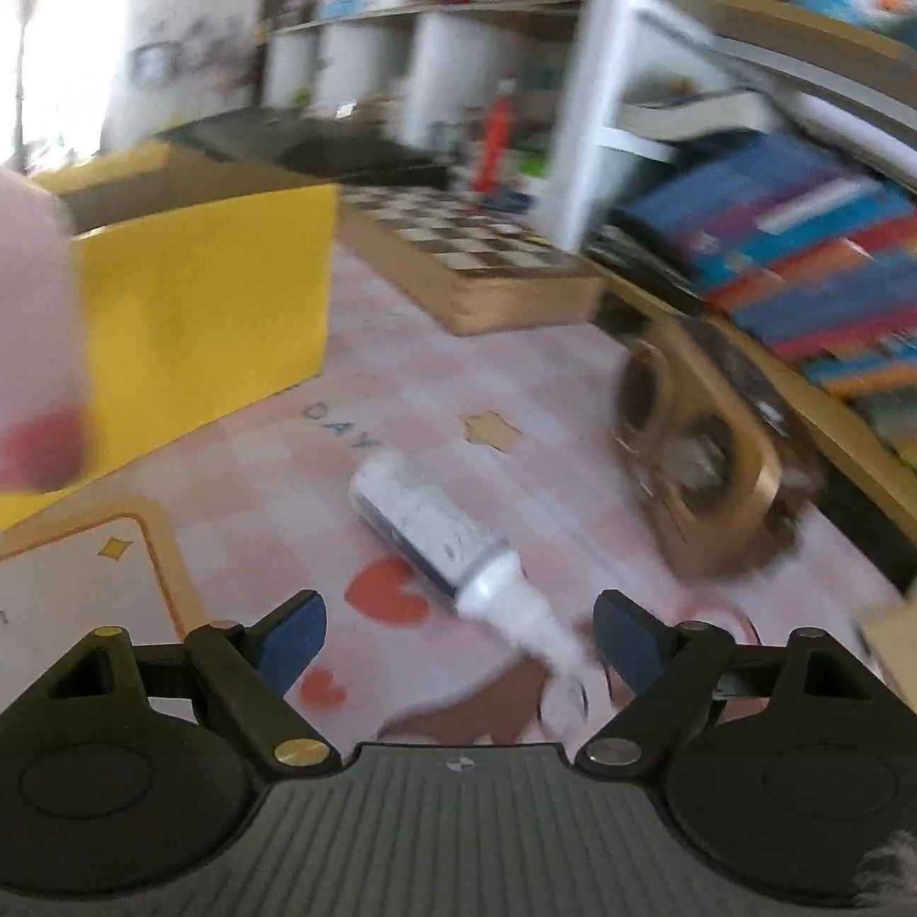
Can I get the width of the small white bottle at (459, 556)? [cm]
It's about 2.9 cm across.
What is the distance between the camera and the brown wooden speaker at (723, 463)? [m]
Depth: 0.206 m.
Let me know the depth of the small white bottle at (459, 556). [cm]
Estimated at 19.2 cm.
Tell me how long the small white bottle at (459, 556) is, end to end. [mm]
I make the small white bottle at (459, 556) about 121 mm.
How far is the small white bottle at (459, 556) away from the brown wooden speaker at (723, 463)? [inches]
approx 4.7 in
